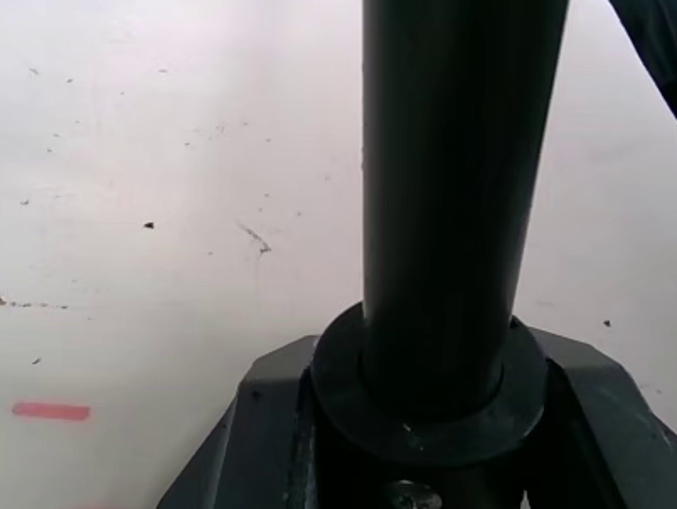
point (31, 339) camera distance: 11.0 cm
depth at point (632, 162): 16.9 cm
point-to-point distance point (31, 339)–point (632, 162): 14.5 cm
